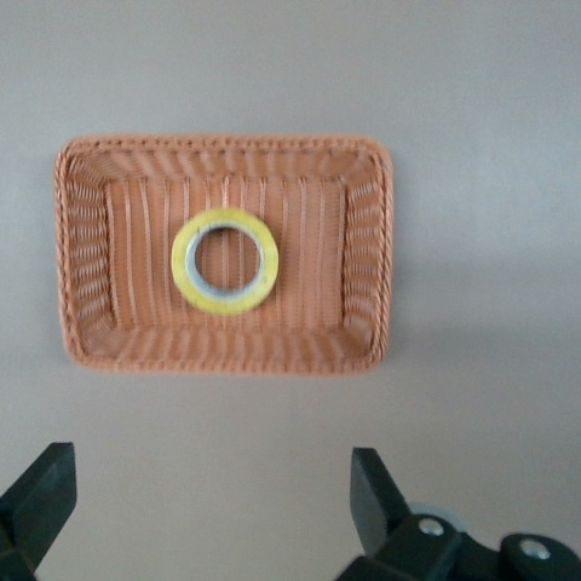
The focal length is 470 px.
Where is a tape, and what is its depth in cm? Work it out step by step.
Position in the image: (211, 299)
Endpoints: (171, 261), (277, 261)
Size in the image = 277 - 171 = 106 px
Real size ≈ 11.1 cm
Distance from the camera = focal length · real size / size in the image = 470 · 11.1 / 106 = 49.2 cm
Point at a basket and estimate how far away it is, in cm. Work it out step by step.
Position in the image: (127, 190)
Endpoints: (58, 254), (390, 254)
Size in the image = 390 - 58 = 332 px
Real size ≈ 34.2 cm
Distance from the camera = focal length · real size / size in the image = 470 · 34.2 / 332 = 48.4 cm
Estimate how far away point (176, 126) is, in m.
0.524
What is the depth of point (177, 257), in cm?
49.2
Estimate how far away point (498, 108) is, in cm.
51.0
